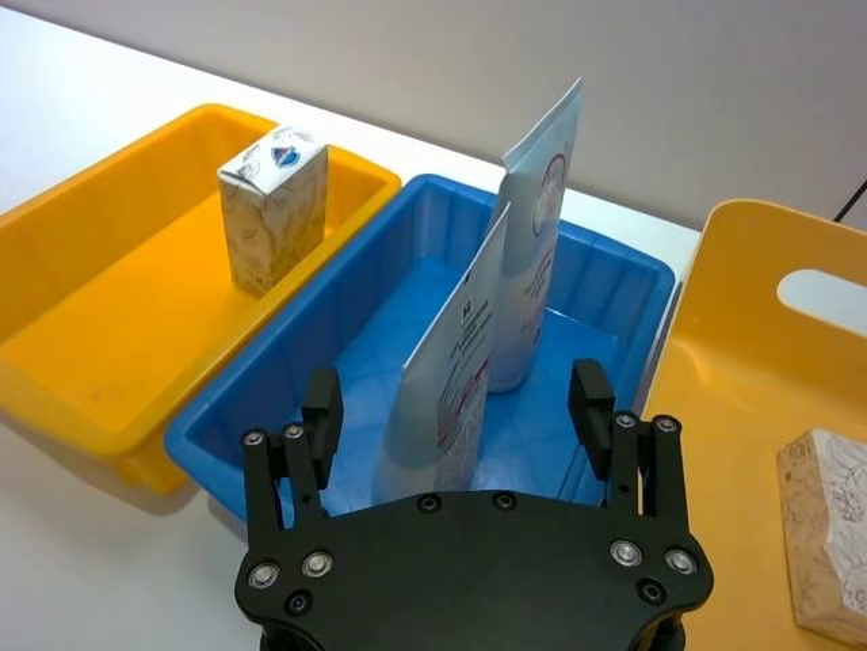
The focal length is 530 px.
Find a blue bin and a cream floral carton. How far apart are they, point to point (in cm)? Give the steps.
Blue bin: at (272, 368), depth ≈ 27.3 cm
Cream floral carton: at (272, 204), depth ≈ 29.6 cm
Difference in the image plane ≈ 9.0 cm
Depth difference = 29.6 - 27.3 = 2.3 cm
Distance = √(difference in the image plane² + depth difference²) = √(9.0² + 2.3²) = 9.3 cm
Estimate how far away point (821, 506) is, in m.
0.273
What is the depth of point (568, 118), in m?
0.227
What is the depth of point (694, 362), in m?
0.363
